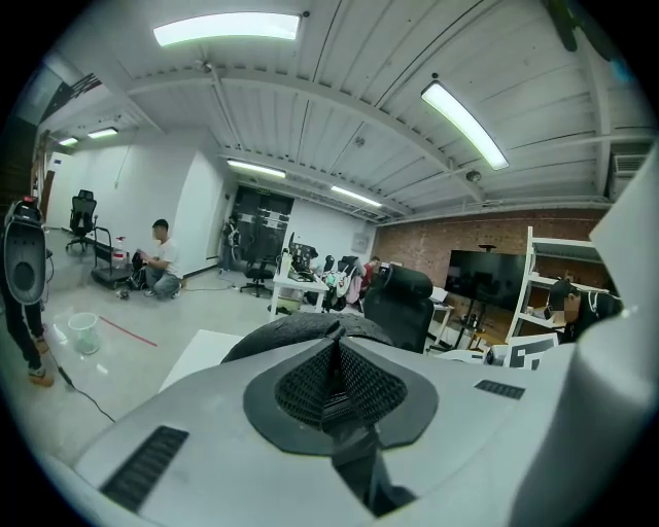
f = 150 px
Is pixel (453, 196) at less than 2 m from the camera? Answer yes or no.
No
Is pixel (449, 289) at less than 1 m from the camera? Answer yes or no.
No
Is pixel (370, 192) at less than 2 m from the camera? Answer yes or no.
No
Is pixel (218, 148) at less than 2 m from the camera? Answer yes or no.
No
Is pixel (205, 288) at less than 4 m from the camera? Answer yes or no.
Yes
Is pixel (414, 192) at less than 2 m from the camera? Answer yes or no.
No
